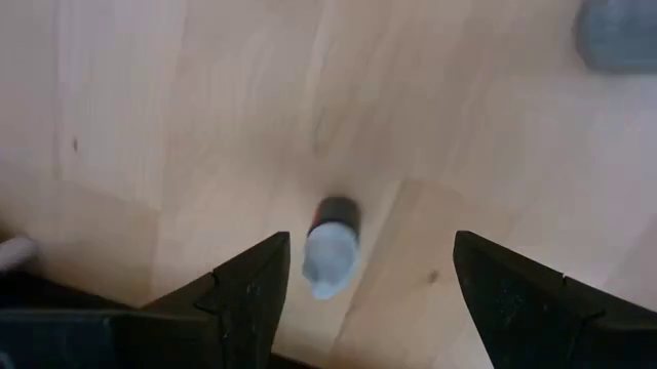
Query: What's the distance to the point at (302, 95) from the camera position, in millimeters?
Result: 123 mm.
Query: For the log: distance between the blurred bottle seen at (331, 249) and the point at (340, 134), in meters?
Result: 0.047 m.
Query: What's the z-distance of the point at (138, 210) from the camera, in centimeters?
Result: 14.7 cm.
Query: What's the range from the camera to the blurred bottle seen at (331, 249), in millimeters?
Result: 100 mm.
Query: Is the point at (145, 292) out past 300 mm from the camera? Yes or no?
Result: No.
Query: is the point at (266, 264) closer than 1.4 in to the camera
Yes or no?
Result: No.
